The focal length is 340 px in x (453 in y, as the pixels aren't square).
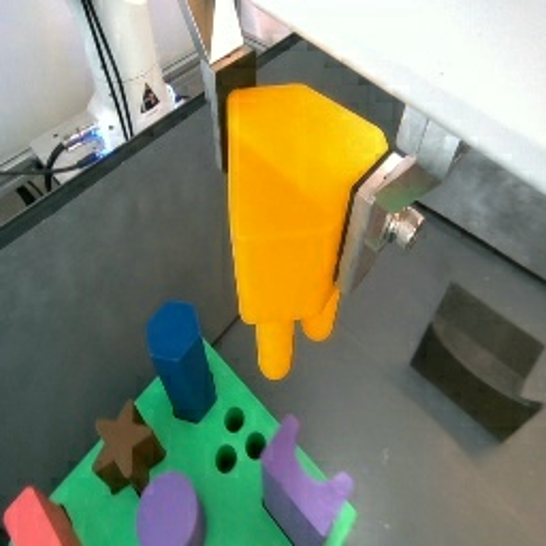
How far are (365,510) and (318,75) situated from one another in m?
0.496

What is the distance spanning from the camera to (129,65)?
506 millimetres

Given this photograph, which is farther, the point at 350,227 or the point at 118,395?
the point at 118,395

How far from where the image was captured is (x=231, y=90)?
15.2cm

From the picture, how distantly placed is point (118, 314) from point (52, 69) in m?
0.572

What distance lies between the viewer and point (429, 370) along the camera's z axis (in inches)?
16.51

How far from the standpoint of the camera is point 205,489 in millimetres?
325

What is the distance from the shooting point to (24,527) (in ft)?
0.872

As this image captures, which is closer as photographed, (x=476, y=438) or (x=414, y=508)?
(x=414, y=508)

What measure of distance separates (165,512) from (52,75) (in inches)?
29.83

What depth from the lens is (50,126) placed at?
0.750m

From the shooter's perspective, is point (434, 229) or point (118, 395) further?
point (434, 229)

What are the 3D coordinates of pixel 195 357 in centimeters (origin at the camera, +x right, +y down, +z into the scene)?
(-6.4, 5.5, 30.0)

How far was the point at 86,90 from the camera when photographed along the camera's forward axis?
0.782m

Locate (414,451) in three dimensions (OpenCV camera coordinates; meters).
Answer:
(0.173, 0.154, 0.387)

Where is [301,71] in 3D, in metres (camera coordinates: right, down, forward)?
(0.058, -0.252, 0.547)

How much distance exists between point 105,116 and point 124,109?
0.177ft

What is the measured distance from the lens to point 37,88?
70.7 cm

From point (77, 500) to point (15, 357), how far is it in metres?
0.124

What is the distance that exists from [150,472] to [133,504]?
25mm

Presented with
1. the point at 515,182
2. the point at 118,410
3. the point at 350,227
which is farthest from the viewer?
the point at 515,182

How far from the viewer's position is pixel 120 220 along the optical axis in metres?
0.393

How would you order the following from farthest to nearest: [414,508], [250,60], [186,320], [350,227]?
[414,508]
[186,320]
[250,60]
[350,227]
